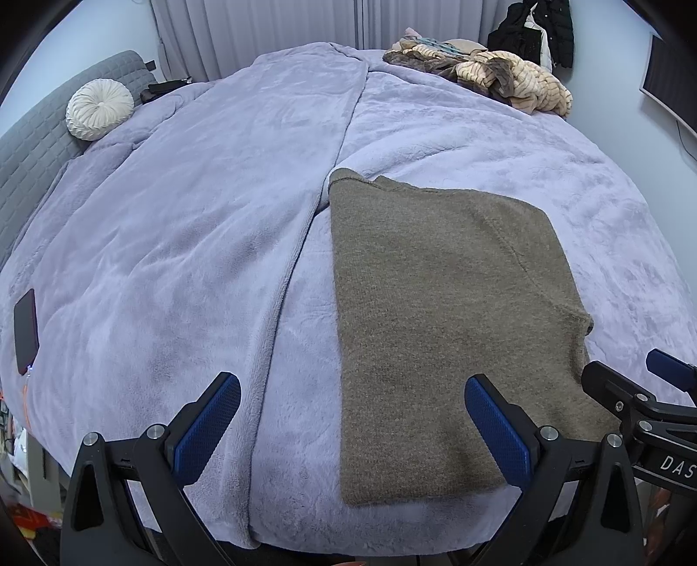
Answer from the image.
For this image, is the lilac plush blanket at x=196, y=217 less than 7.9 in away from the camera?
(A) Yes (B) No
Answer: (B) No
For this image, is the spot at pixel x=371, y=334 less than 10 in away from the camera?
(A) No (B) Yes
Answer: (B) Yes
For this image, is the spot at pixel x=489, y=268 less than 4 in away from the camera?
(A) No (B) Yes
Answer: (A) No
